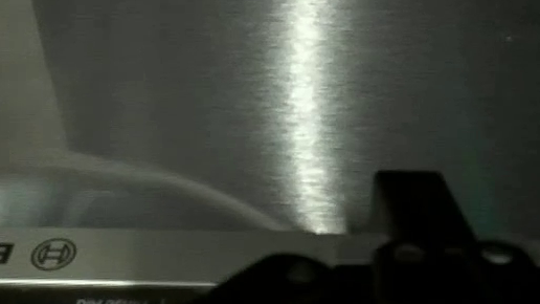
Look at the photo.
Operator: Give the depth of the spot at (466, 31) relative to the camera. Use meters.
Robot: Roughly 0.335 m
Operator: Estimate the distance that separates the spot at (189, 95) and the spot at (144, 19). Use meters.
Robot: Roughly 0.072 m
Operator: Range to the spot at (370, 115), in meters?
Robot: Roughly 0.283 m
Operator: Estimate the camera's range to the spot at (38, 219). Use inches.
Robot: Roughly 9.3 in
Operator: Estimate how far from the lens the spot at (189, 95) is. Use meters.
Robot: Roughly 0.295 m
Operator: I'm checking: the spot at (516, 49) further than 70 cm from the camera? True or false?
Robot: False
